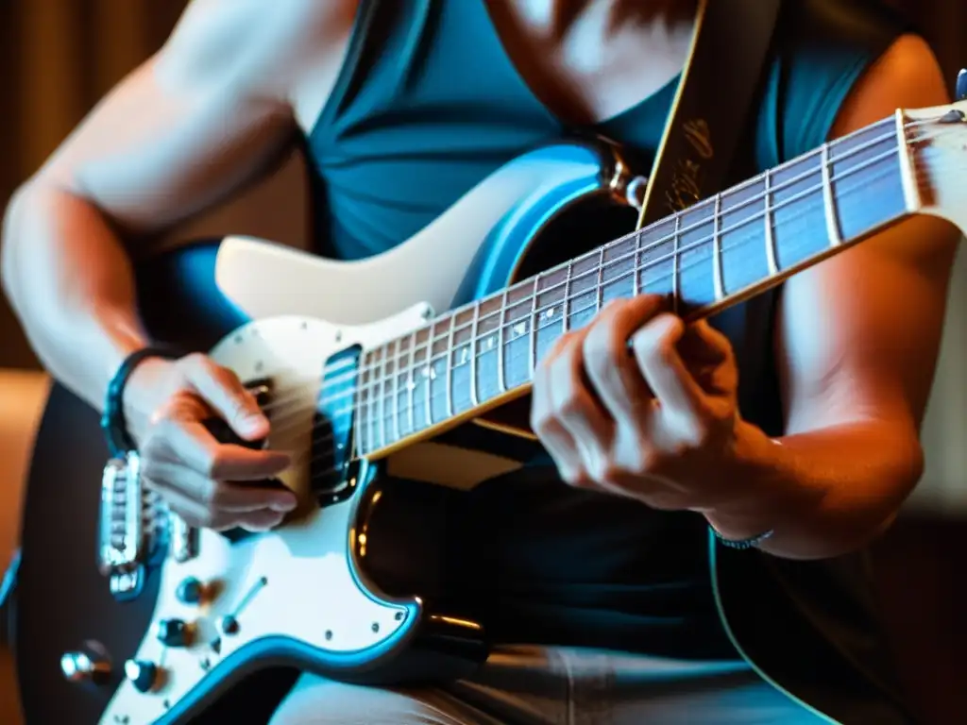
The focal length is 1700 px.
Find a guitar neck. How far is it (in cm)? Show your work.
Pixel: (638, 265)
Opposite edges: (356, 412), (909, 160)
Size in the image = √((909 - 356)² + (412 - 160)²) = 608 px
True size ≈ 42.0 cm
Distance = focal length · true size / size in the image = 1700 · 42.0 / 608 = 117.4 cm
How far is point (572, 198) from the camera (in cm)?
133.5
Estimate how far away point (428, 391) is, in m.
1.320
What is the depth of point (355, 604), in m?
1.346
